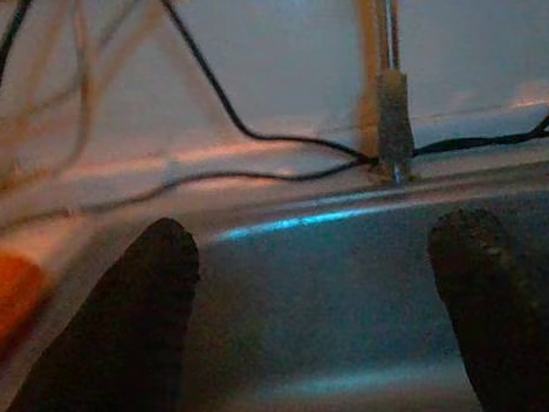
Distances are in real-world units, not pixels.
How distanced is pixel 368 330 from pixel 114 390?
357 millimetres

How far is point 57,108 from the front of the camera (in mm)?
423

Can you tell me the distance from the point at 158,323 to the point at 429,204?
32.5 cm

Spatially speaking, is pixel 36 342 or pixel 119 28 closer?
pixel 36 342

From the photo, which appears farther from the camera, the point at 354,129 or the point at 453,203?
the point at 354,129

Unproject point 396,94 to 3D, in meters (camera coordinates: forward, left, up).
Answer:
(0.354, -0.092, 0.084)

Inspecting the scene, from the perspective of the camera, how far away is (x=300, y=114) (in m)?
0.432

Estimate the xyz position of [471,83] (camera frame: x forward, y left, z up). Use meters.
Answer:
(0.435, -0.183, 0.114)

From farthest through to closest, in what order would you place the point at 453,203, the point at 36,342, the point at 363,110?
the point at 363,110, the point at 453,203, the point at 36,342

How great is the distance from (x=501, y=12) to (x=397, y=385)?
337 millimetres

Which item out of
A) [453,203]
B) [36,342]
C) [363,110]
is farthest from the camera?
[363,110]

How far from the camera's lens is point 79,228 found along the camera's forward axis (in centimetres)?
41.3

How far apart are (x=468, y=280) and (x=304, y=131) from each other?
36.6cm

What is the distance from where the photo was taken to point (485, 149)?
1.436ft

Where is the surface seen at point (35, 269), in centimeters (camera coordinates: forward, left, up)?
(32.1, 16.4, -4.4)

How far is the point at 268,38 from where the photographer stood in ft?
1.325

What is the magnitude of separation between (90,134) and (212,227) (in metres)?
0.161

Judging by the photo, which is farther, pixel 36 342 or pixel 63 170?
pixel 63 170

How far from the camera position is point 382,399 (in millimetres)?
396

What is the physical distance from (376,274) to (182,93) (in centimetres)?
23.3

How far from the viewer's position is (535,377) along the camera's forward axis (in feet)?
0.212

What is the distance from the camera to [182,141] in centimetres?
44.7

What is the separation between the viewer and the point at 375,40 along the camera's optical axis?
40.7 cm
